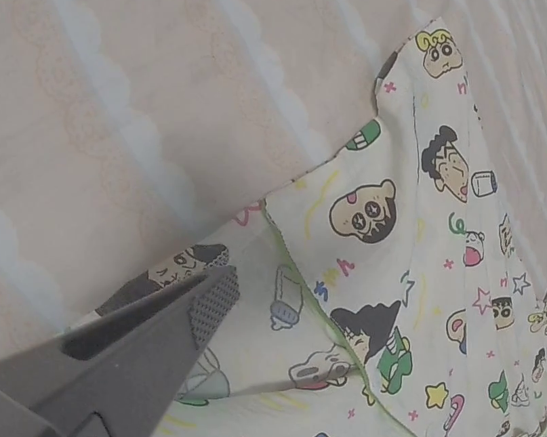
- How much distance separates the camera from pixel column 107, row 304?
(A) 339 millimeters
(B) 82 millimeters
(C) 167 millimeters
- (C) 167 millimeters
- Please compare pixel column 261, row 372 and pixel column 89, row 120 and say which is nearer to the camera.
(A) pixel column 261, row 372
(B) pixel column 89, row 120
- (B) pixel column 89, row 120
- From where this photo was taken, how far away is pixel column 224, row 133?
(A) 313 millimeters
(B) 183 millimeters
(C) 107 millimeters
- (B) 183 millimeters
